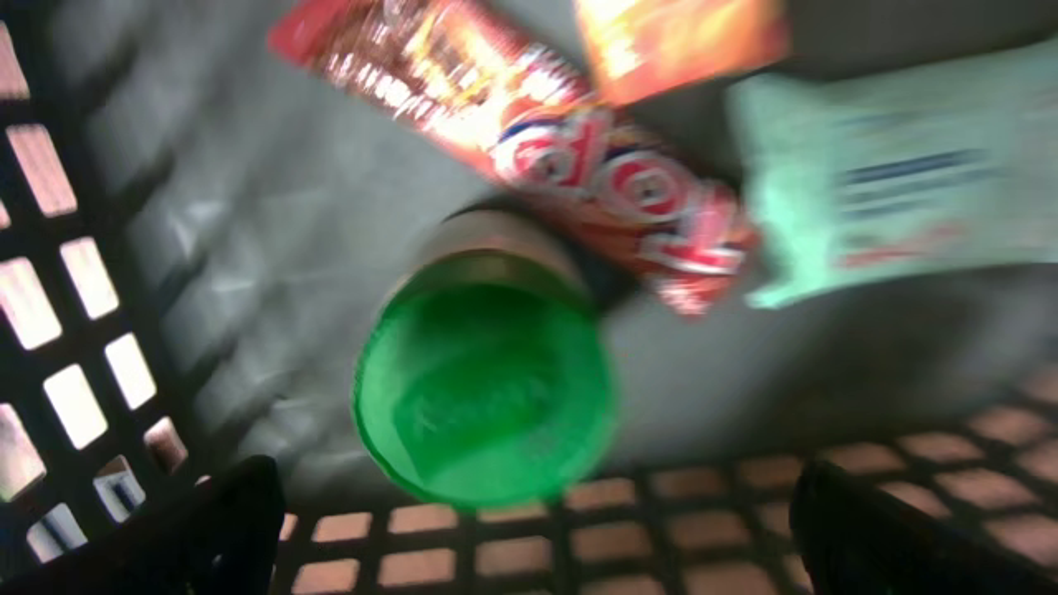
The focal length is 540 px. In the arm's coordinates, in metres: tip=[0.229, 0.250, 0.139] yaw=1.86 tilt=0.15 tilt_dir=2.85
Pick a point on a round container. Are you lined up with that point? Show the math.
Round container: at (486, 407)
Going straight down, the gripper lands at: (518, 400)
Error right in the image ≈ -0.008 m
Error up in the image ≈ -0.001 m
Image right, in the arm's axes = (cos(yaw), sin(yaw)) = (cos(1.86), sin(1.86)) = (-0.285, 0.958)
Image up, in the arm's axes = (-sin(yaw), cos(yaw)) = (-0.958, -0.285)
Move = error right × image right + error up × image up = -0.008 × (-0.285, 0.958) + (-0.001) × (-0.958, -0.285) = (0.003, -0.007) m
New position = tip + move = (0.229, 0.250) + (0.003, -0.007) = (0.232, 0.243) m
Length of the move = √(0.003² + (-0.007)²) = 0.008 m
Lined up (within 0.02 m)? 0.008 < 0.02, so yes
